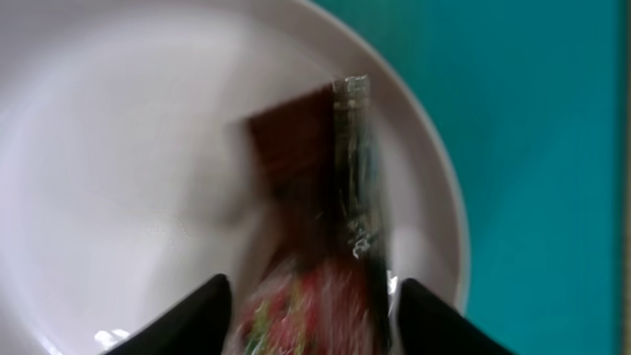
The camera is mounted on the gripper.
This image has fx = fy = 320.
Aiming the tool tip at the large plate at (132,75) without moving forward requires 58mm left and 57mm up.
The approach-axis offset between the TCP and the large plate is 36mm.
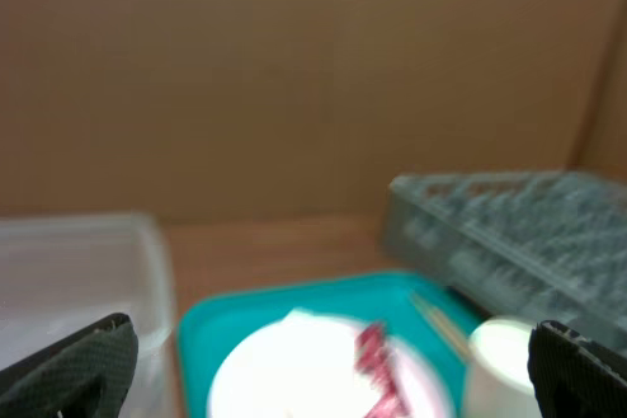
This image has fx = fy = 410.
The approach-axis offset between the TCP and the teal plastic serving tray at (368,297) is 318mm.
